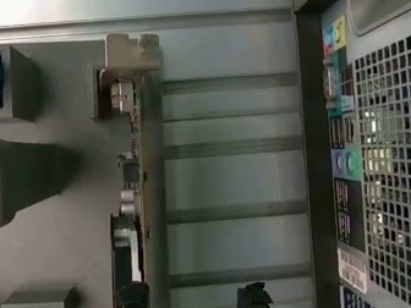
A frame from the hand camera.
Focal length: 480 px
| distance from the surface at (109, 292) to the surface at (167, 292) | 1.4in |
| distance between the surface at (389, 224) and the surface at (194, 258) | 4.8in |
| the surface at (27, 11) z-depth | 11.3in |
